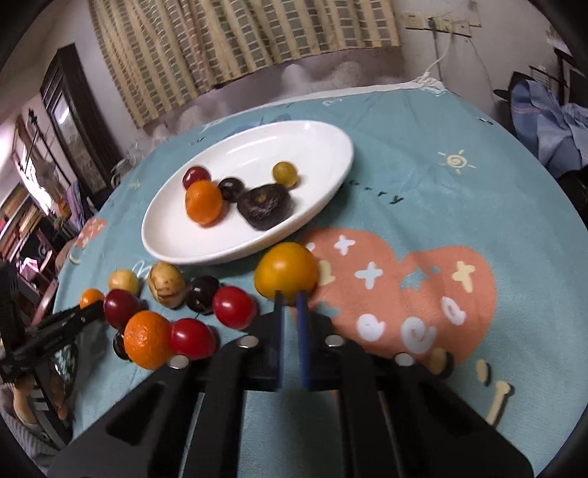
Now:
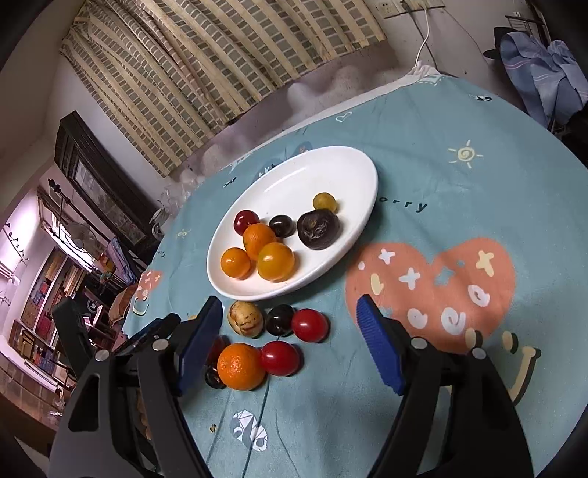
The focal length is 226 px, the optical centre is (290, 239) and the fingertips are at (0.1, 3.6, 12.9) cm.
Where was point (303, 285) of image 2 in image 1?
[235, 257]
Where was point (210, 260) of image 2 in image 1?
[148, 214]
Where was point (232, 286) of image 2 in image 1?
[161, 245]
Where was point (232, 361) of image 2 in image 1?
[138, 332]
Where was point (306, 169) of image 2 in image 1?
[277, 138]
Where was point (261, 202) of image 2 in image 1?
[220, 163]
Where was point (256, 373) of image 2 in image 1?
[163, 351]
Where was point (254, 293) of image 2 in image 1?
[180, 255]
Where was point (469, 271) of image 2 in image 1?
[444, 280]
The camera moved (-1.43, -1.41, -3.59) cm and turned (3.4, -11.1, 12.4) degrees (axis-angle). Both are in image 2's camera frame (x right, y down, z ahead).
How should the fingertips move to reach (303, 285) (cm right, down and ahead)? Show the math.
Match in image 1: (235, 257)
Lens distortion: small
Without the rotation = (235, 257) rotated by (-3.4, 11.1, -12.4) degrees = (286, 276)
Disparity in x = 286 - 303 = -17 px
Pixels from centre = 286 - 290 = -4 px
Depth = (focal length * move right - pixels from centre * move ahead) / disparity = (226 * (-1.43) - (-4) * (-3.59)) / (-17) = (-323.18 - 14.36) / (-17) = -337.54 / (-17) = 19.9 cm
Right of the camera = (x - centre x) * depth / focal length = (303 - 290) * 19.9 / 226 = 1.1 cm
Down from the camera = (y - centre y) * depth / focal length = (285 - 239) * 19.9 / 226 = 4.1 cm
From the fingertips = (right, down, depth) - fingertips = (1.1, 4.1, 19.9) - (0.1, 3.6, 12.9) = (1.0, 0.5, 7.0) cm
Between the fingers? no
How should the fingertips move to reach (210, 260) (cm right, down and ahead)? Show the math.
Match in image 1: (148, 214)
Lens distortion: too large to triangulate
Depth ≈ 30.9 cm
Right of the camera ≈ -11.6 cm
Down from the camera ≈ 2.9 cm
From the fingertips = (right, down, depth) - fingertips = (-11.6, 2.9, 30.9) - (0.1, 3.6, 12.9) = (-11.7, -0.7, 18.0) cm
Between the fingers? no
